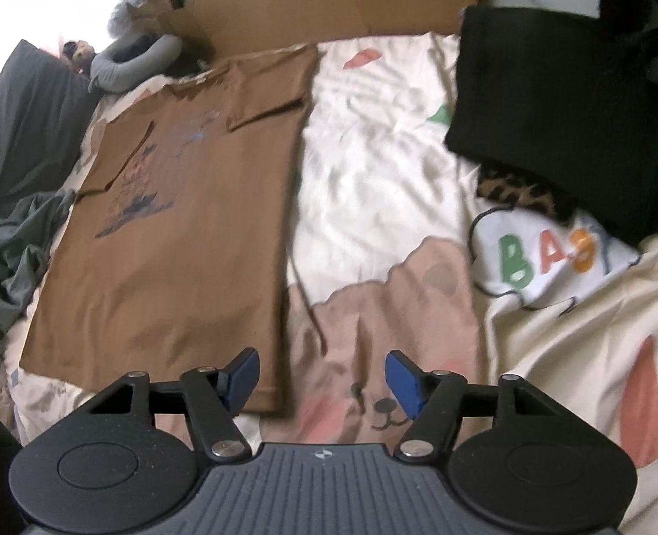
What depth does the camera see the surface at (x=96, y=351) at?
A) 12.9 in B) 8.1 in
A)

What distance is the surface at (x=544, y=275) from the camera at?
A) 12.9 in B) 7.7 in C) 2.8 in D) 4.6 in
B)

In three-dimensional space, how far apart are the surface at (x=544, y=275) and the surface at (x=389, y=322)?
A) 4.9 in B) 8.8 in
A)

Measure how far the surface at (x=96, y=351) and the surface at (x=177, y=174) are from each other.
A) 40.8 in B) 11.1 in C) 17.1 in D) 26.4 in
B)

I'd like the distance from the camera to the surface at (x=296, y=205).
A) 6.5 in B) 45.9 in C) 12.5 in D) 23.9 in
C)

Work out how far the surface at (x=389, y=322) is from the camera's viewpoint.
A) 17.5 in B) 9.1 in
B)

